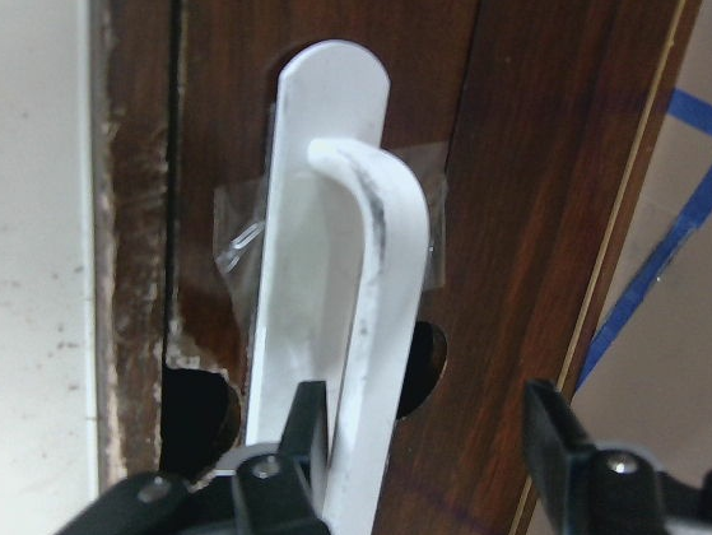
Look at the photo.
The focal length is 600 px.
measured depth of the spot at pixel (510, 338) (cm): 22.8
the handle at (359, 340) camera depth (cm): 12.7
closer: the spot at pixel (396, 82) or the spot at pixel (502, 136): spot at pixel (396, 82)
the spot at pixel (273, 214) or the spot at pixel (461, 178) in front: spot at pixel (273, 214)
